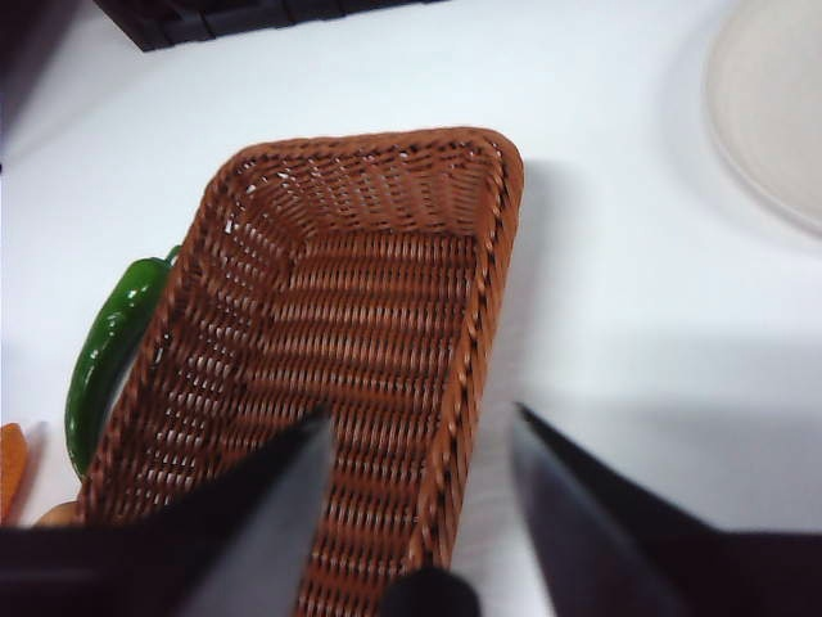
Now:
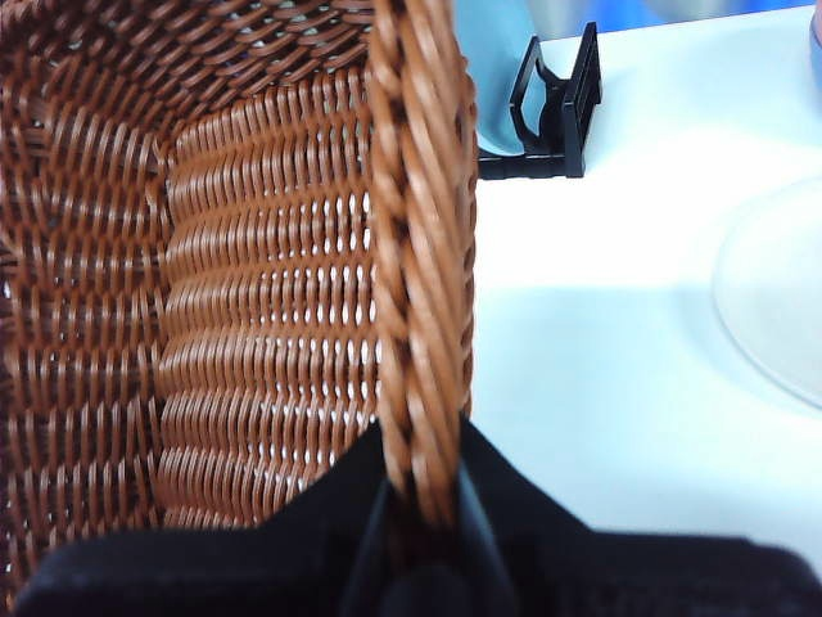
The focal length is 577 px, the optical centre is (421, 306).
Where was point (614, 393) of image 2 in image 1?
[577, 251]
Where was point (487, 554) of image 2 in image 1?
on the gripper
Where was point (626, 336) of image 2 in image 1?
[592, 178]
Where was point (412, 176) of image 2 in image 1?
moved
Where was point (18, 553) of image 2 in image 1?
out of view
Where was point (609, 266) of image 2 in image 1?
[574, 93]
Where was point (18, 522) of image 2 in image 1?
out of view
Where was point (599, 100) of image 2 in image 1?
out of view
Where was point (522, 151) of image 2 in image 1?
out of view
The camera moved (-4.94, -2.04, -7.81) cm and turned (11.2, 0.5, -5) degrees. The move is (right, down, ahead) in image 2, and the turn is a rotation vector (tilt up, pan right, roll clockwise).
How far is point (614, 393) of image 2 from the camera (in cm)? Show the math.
In image 1: (577, 251)
Lens distortion: small
With the camera's turn undone = (577, 251) rotated by (-11.2, -0.5, 5) degrees = (571, 378)
Parallax in x = 571 − 614 = -43 px
Pixels from centre = 571 − 421 = 150 px
Depth = (focal length × move right − pixels from centre × move ahead) ÷ parallax = (577 × (-4.94) − 150 × (-7.81)) ÷ (-43) = (-2850.38 − (-1171.5)) ÷ (-43) = -1678.88 ÷ (-43) = 39.0 cm
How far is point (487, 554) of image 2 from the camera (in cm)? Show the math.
In image 1: it moves with the camera, so can't triangulate
Depth ≈ 8.0 cm
